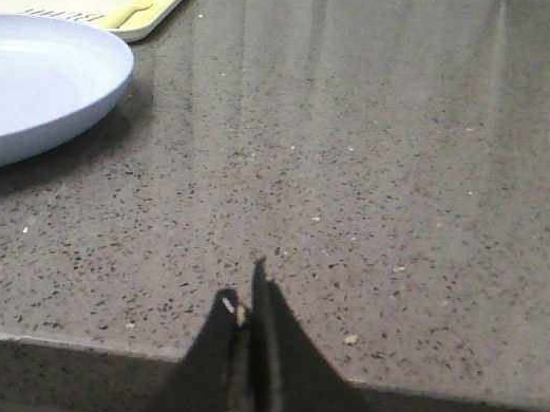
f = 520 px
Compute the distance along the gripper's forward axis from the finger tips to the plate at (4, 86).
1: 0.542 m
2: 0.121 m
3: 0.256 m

3

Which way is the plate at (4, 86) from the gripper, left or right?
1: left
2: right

1

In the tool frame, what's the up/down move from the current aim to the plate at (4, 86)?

Up: 0.009 m.

